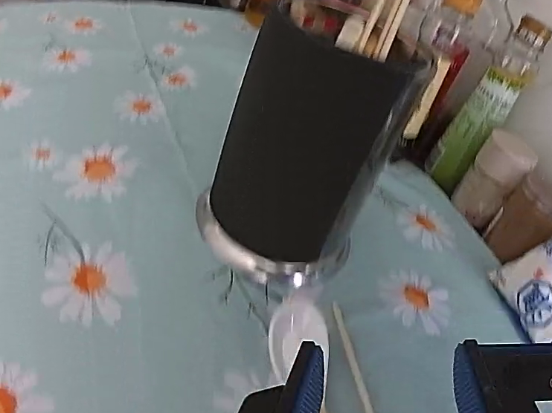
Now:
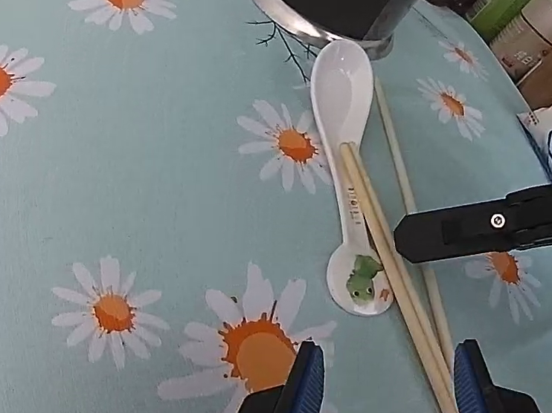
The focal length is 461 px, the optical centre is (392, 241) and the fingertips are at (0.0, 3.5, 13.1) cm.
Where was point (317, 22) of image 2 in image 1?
[269, 257]
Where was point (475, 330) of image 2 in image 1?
out of view
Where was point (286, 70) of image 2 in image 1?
[248, 328]
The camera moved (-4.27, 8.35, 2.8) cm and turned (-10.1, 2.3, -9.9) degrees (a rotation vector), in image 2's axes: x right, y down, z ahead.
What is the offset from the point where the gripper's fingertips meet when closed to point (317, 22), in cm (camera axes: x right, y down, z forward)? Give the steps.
In image 1: (269, 257)
Lens distortion: too large to triangulate
Depth ≈ 26.5 cm
Right of the camera ≈ -4.7 cm
Down from the camera ≈ -13.8 cm
From the fingertips = (right, down, depth) - fingertips = (-4.7, -13.8, 26.5) - (0.0, 3.5, 13.1) = (-4.7, -17.3, 13.4) cm
Would closing now pinch that exact spot? no
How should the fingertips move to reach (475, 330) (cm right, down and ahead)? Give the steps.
In image 1: out of view, so can't triangulate
Depth ≈ 21.8 cm
Right of the camera = (x - centre x) · depth / focal length = (475 - 392) · 21.8 / 461 = 3.9 cm
Down from the camera = (y - centre y) · depth / focal length = (330 - 241) · 21.8 / 461 = 4.2 cm
From the fingertips = (right, down, depth) - fingertips = (3.9, 4.2, 21.8) - (0.0, 3.5, 13.1) = (3.9, 0.7, 8.7) cm
Would closing now pinch that exact spot? no
